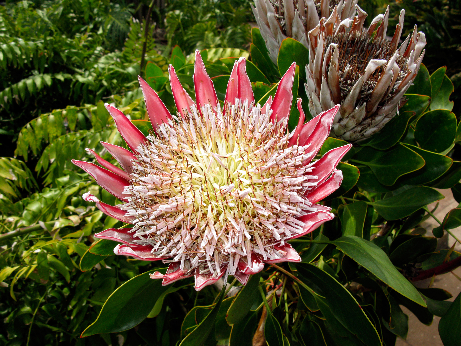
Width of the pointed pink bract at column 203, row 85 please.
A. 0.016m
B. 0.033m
A.
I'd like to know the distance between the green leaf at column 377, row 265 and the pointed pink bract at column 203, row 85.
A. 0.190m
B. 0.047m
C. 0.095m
A.
